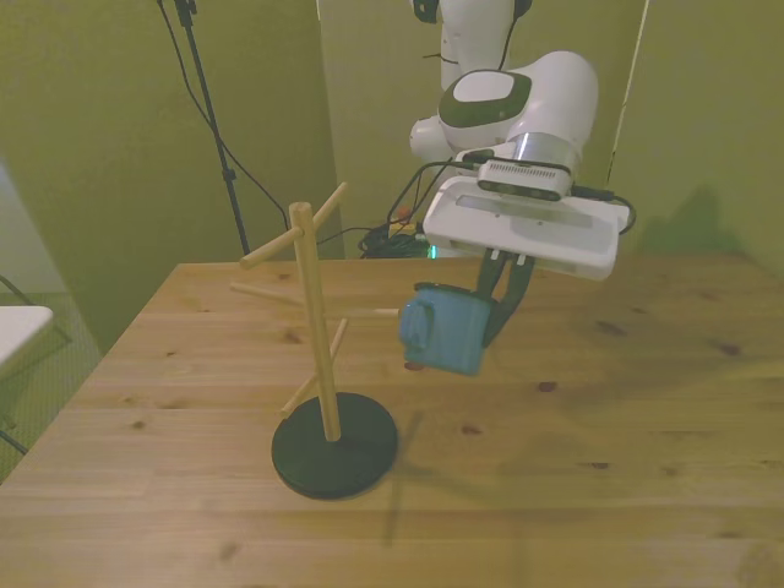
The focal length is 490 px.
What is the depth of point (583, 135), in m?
0.529
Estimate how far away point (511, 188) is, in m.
0.510
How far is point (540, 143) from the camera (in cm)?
50.2
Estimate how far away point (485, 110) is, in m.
0.536
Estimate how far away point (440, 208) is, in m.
0.535
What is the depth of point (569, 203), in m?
0.496
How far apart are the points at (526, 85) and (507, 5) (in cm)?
19.9
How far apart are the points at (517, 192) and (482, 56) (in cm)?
29.8
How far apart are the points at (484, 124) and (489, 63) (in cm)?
21.0
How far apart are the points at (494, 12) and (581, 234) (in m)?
0.367
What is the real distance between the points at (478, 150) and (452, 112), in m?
0.055
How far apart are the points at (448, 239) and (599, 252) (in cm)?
15.2
